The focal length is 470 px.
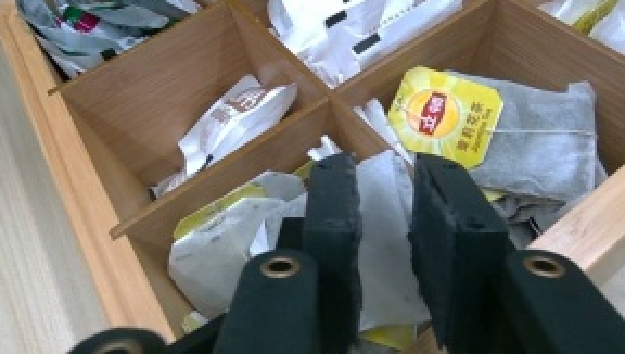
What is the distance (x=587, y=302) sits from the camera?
2.30 inches

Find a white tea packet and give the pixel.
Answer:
[376,235]

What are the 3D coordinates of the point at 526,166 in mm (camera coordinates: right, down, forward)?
(64, -3, 136)

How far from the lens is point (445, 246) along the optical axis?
7.4 cm

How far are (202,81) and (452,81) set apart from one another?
0.10m

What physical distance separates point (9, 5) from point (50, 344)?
142mm

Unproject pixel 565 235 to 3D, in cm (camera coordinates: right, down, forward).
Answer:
(5.7, 1.3, 10.3)

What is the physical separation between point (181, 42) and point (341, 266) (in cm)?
13.4

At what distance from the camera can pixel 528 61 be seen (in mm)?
154

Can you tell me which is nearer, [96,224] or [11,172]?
[96,224]

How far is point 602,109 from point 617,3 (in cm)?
3.7

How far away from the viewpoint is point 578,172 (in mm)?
131

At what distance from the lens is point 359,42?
0.526 ft

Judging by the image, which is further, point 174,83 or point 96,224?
point 174,83

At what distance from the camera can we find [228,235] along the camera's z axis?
0.431 ft

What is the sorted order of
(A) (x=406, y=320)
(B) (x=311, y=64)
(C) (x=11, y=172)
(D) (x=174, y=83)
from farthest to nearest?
(C) (x=11, y=172), (D) (x=174, y=83), (B) (x=311, y=64), (A) (x=406, y=320)

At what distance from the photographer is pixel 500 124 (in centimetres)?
14.0

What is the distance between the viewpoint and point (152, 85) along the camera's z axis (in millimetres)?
184

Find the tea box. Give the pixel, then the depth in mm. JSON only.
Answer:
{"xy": [79, 170], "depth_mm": 144}
